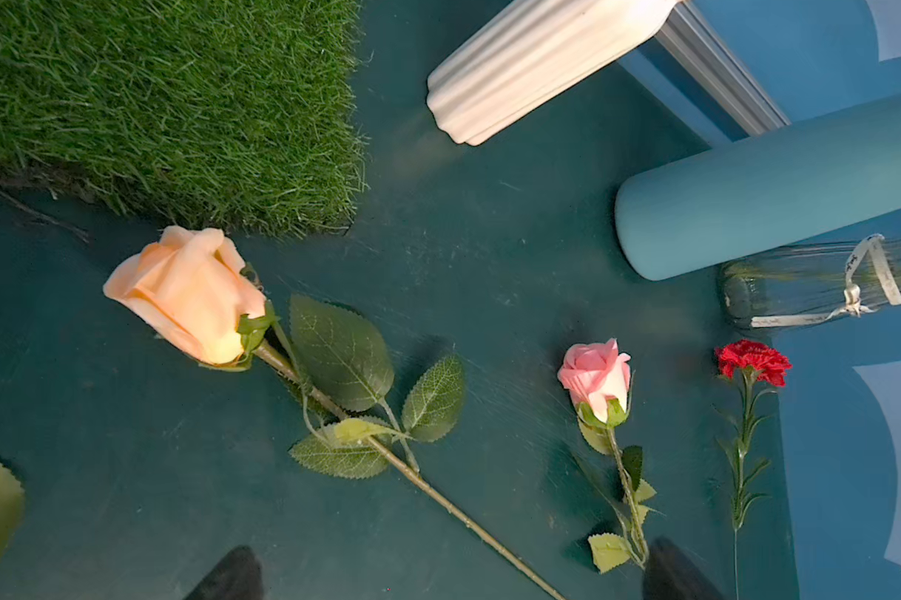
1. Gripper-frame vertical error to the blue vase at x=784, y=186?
2.5 cm down
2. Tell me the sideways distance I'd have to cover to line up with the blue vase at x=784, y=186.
24.0 cm right
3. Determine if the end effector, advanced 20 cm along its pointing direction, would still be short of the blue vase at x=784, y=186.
yes
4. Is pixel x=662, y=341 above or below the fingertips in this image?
above
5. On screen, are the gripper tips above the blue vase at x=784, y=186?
no
